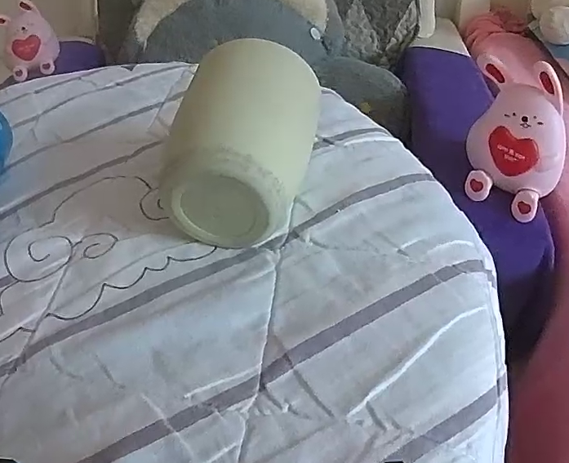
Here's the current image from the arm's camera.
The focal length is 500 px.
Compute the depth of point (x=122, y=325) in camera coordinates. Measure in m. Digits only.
0.206
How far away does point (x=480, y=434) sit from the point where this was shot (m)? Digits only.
0.174
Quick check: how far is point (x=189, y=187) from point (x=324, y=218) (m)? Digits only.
0.074
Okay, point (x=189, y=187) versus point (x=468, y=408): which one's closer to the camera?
point (x=468, y=408)
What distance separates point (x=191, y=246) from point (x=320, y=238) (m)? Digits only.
0.064
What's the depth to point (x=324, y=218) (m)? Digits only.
0.261
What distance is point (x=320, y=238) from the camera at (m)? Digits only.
0.249
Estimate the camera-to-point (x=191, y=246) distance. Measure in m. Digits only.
0.247
